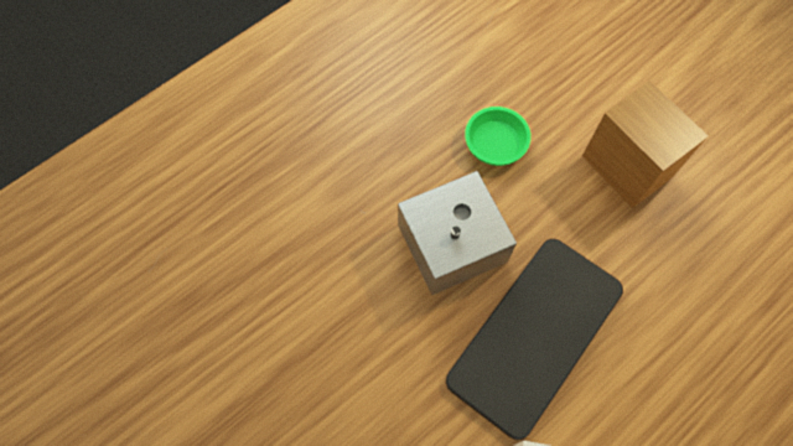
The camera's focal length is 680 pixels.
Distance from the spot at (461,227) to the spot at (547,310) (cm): 10.0
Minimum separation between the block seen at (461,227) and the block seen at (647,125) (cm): 10.9
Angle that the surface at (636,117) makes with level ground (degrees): 0
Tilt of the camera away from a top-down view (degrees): 22
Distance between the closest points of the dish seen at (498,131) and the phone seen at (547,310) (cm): 7.6
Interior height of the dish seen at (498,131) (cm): 1.2
